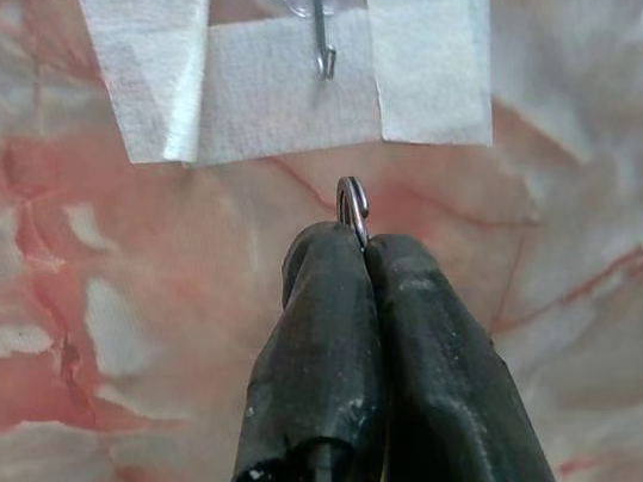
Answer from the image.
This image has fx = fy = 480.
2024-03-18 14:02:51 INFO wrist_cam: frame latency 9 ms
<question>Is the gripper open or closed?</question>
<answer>The gripper is closed, with its fingertips together.</answer>
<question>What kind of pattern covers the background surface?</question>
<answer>Blotchy red and pale patches</answer>
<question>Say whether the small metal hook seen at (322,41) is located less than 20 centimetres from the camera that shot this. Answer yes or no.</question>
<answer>yes</answer>
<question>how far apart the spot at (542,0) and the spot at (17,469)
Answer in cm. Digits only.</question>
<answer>22.1</answer>
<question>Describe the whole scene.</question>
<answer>Two dark gripper fingers reach up from the bottom of the view, with a small curved piece of shiny metal at their tips. Above them, a thin metal hook hangs in front of strips of white tape. Behind everything is a creased, pale surface with reddish blotches.</answer>
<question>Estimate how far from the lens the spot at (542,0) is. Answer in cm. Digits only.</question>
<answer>13.7</answer>
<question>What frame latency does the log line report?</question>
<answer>9 ms</answer>
